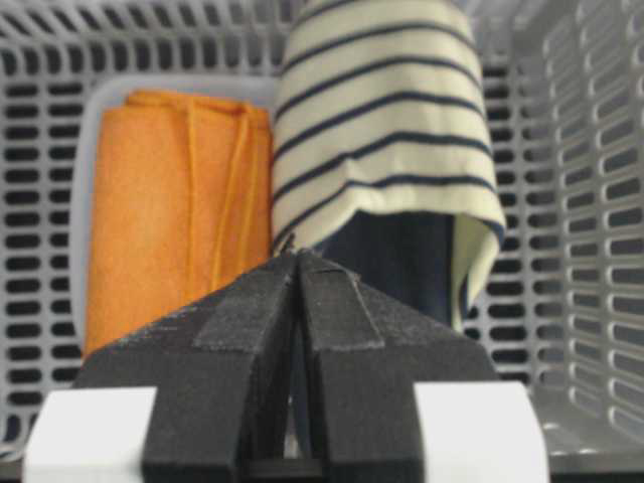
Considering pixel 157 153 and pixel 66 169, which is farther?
pixel 66 169

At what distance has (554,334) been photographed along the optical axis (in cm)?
40.9

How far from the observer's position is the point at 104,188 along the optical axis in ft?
1.030

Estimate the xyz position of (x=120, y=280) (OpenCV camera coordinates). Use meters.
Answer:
(-0.092, 0.021, 0.308)

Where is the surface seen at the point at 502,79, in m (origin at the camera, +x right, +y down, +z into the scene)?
(0.129, -0.106, 0.430)

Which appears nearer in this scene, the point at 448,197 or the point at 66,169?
the point at 448,197

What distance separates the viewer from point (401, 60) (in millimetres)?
293

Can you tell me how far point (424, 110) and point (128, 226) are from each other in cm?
15.0

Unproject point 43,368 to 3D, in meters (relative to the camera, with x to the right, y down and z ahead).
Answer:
(-0.167, 0.082, 0.400)

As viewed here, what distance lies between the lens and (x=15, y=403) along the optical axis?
0.406 metres

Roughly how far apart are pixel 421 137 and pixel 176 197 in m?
0.121

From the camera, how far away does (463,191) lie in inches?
10.79

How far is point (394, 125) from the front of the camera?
28.1cm

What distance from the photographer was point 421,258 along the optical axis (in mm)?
310

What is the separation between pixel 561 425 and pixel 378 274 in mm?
167

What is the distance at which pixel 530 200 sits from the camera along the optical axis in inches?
16.72

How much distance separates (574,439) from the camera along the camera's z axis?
369mm

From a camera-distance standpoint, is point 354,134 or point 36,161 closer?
point 354,134

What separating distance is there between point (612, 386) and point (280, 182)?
0.707 ft

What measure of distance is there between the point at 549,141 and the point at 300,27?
0.612ft

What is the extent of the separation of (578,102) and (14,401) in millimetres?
393
